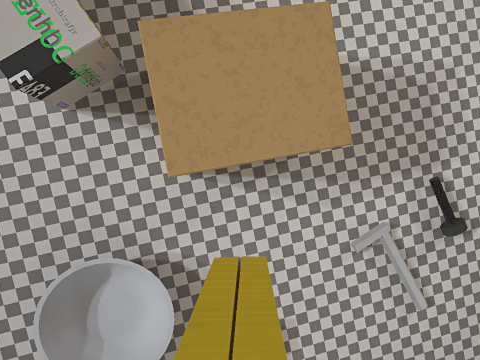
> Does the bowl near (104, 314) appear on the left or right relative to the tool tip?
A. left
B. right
A
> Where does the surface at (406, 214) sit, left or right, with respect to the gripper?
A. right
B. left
A
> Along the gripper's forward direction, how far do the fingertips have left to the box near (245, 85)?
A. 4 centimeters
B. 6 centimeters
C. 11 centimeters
C
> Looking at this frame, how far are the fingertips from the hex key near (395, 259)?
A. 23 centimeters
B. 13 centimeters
A
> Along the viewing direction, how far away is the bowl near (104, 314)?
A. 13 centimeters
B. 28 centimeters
B
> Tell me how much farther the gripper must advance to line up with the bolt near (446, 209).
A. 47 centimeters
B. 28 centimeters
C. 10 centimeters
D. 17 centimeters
D
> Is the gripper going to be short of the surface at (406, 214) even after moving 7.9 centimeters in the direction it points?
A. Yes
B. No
A
